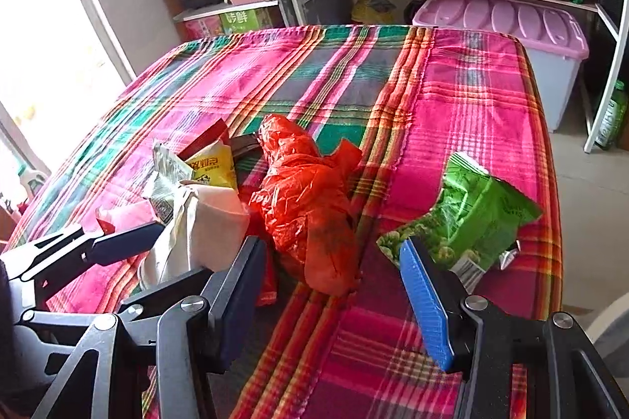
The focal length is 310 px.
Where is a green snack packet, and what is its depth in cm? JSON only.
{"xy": [477, 215], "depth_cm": 13.5}
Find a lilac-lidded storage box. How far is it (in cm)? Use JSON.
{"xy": [552, 36], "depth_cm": 64.6}
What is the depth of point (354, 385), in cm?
11.8
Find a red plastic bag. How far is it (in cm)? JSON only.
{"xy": [301, 200], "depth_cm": 14.1}
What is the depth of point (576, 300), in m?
0.499
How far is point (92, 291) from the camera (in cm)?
18.1
